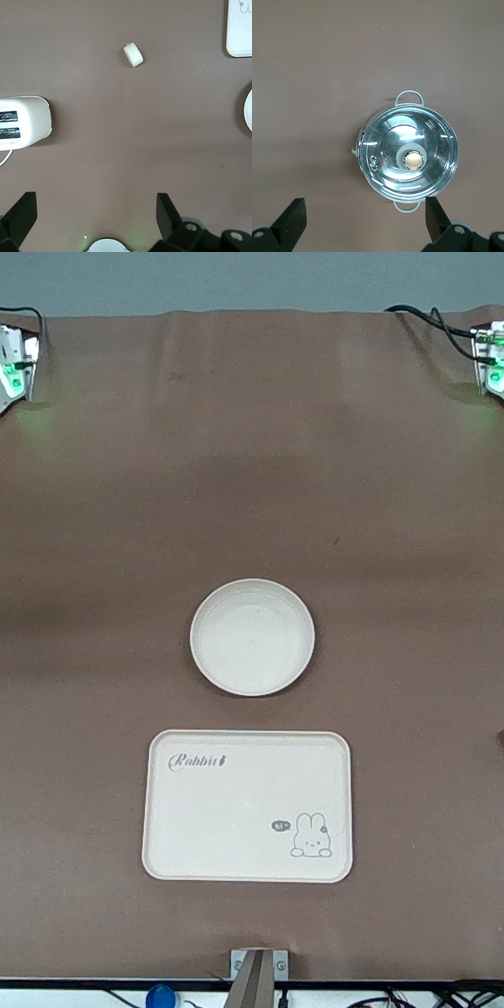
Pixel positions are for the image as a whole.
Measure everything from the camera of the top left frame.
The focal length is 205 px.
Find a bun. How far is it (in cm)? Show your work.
Pixel: (133, 54)
Endpoints: (127, 44), (139, 64)
Span in the image = √((139 − 127)² + (64 − 44)²) = 23 px
Physical span ≈ 6.7 cm
Distance from the camera = focal length × physical span ÷ span in the image = 205 × 6.7 ÷ 23 = 59.7 cm
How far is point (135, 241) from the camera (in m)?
0.71
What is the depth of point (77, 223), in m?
0.70
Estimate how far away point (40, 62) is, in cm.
62.2
